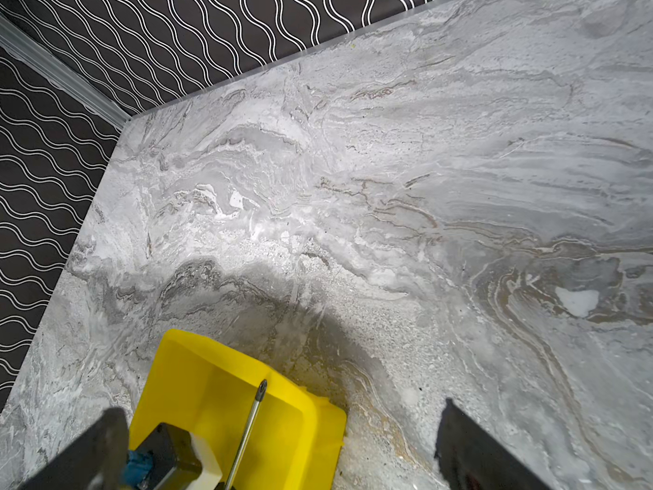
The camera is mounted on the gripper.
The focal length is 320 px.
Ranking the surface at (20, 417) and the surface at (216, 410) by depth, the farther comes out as the surface at (20, 417).
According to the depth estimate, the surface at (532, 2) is three hundred twenty-nine millimetres from the camera.
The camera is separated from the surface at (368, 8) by four hundred forty-four millimetres.
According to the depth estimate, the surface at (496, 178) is two hundred eighty-five millimetres from the camera.
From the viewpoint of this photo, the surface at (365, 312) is two hundred ninety-two millimetres away.
